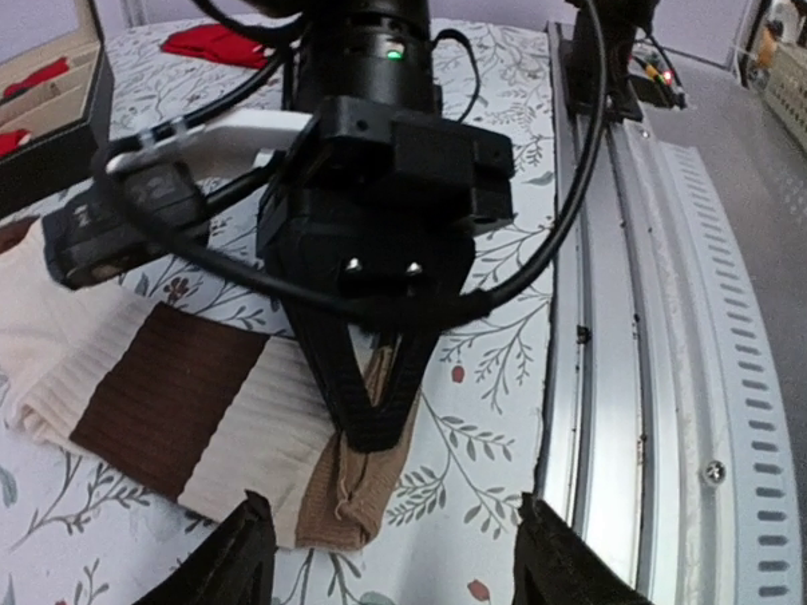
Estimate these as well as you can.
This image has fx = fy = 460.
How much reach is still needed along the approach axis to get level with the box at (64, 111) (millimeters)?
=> 269 mm.
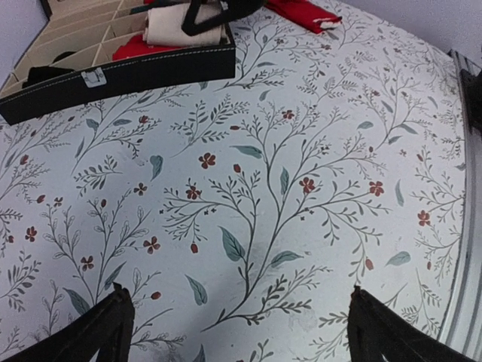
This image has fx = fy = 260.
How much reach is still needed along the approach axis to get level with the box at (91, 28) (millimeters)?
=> 303 mm.
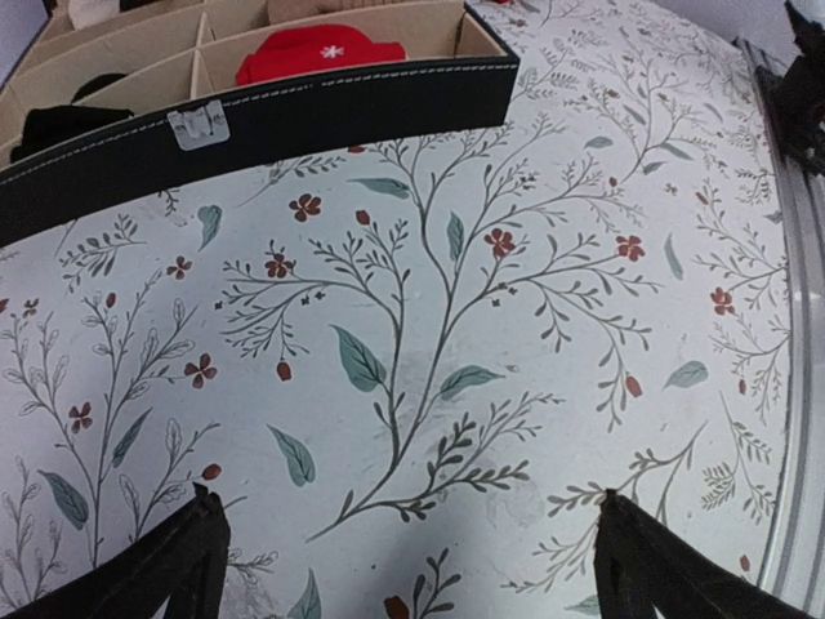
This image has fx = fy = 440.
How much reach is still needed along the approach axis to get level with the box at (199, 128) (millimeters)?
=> 136 mm.
